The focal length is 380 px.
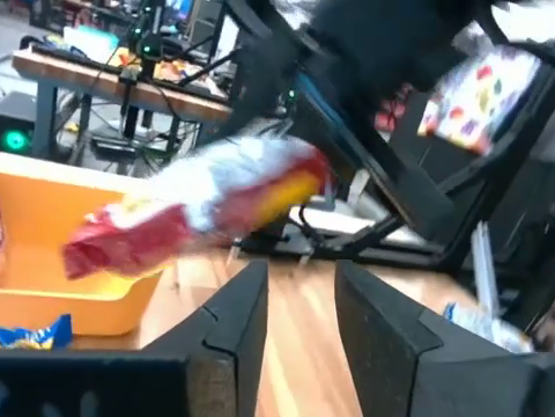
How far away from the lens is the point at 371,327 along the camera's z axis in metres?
0.08

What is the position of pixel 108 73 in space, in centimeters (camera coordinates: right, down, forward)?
(-61.0, -48.4, 133.3)

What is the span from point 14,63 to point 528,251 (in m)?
1.52

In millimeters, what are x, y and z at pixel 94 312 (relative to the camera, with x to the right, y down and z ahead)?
(-146, 83, 294)

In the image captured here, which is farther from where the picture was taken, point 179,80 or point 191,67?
point 191,67

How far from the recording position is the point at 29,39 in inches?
52.37

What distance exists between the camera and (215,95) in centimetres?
156.6

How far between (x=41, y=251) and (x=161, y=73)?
134.8cm

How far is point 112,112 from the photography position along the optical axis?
9.445ft

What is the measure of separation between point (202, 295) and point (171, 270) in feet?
0.18

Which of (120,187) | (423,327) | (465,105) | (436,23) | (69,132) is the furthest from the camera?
(465,105)

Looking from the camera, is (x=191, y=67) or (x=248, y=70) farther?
(x=191, y=67)

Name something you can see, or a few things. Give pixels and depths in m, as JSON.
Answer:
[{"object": "orange plastic bin", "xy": [34, 232], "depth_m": 0.372}]

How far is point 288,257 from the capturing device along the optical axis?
0.55 m

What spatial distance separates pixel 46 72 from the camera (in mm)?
1219

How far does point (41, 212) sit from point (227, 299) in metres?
0.37

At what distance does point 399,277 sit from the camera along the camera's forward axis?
0.61 meters

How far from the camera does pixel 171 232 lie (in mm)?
137
